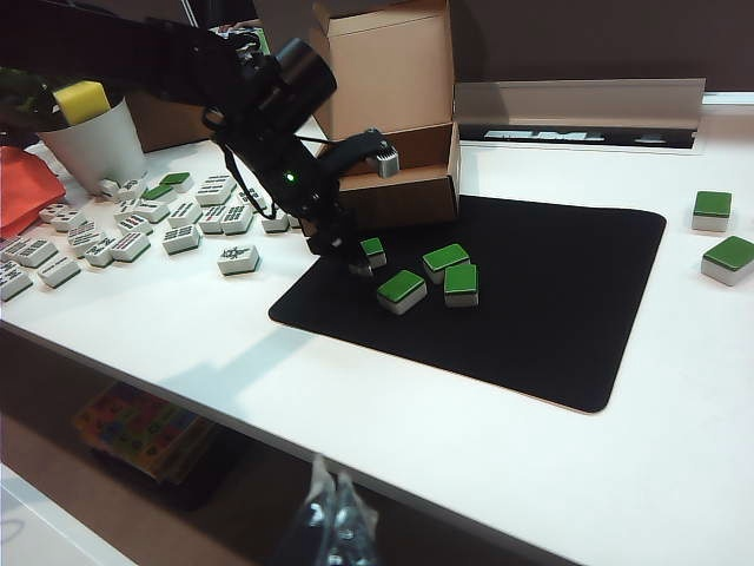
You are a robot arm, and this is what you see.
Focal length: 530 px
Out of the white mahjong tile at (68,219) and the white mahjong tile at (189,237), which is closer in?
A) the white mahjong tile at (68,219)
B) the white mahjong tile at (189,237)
B

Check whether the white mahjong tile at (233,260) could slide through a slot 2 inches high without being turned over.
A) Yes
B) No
A

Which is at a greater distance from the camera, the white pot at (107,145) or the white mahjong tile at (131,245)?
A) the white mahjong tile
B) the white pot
B

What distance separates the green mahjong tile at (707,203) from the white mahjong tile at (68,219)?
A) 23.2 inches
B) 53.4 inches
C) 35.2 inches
C

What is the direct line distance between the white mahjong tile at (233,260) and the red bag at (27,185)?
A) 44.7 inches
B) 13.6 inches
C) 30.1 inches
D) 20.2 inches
D

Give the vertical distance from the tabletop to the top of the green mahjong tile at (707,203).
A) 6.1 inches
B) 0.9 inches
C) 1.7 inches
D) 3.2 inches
B

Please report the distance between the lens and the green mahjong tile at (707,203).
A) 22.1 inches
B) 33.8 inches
A

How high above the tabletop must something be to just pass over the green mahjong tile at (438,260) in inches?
1.0 inches

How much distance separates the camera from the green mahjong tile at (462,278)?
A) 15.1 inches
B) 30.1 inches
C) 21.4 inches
C

